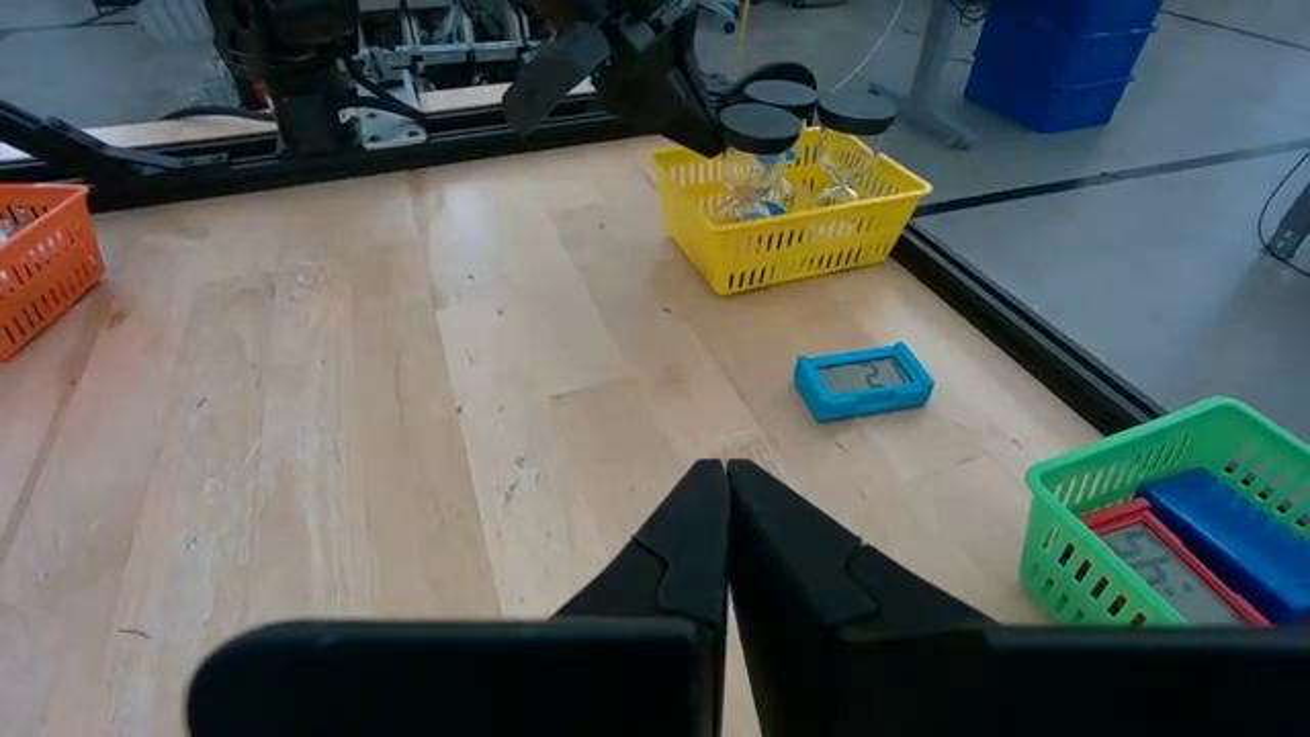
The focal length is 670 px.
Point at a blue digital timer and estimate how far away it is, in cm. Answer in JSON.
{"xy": [862, 381], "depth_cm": 34.5}
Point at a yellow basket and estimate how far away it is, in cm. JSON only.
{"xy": [811, 242], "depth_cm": 41.1}
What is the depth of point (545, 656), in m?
0.035
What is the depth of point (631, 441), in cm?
32.8
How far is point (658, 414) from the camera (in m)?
0.342
